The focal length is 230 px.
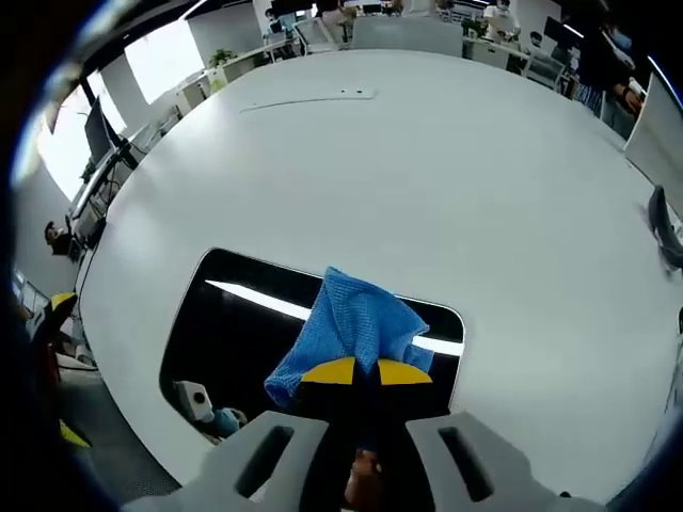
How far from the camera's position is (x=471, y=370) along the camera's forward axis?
4.73 inches

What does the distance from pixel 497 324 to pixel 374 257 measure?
0.350ft

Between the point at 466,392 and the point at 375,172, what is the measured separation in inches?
8.18

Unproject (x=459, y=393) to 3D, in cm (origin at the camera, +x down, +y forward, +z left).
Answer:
(8.6, 11.4, -6.8)

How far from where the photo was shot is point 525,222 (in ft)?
0.553

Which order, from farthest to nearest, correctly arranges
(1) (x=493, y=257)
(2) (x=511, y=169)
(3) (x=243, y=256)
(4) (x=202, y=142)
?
(4) (x=202, y=142) → (2) (x=511, y=169) → (3) (x=243, y=256) → (1) (x=493, y=257)

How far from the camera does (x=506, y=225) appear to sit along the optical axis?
0.169m

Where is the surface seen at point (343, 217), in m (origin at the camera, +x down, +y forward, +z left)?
(-0.036, 0.190, 0.009)

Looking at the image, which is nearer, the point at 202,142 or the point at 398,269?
the point at 398,269

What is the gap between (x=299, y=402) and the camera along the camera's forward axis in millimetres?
68

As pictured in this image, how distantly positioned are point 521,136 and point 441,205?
0.248 m

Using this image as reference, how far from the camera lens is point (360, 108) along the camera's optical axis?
0.296 meters

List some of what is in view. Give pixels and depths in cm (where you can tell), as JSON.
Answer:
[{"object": "white worktop", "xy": [427, 181], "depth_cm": 20.1}, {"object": "cleaning cloth", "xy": [353, 325], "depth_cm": 11.2}, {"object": "mirror", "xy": [229, 331]}]

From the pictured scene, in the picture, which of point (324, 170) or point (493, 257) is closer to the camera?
point (493, 257)

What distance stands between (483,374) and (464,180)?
0.588ft

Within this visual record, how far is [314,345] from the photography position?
0.113 metres

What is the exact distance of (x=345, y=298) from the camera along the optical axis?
0.114 m

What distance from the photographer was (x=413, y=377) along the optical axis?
0.290ft
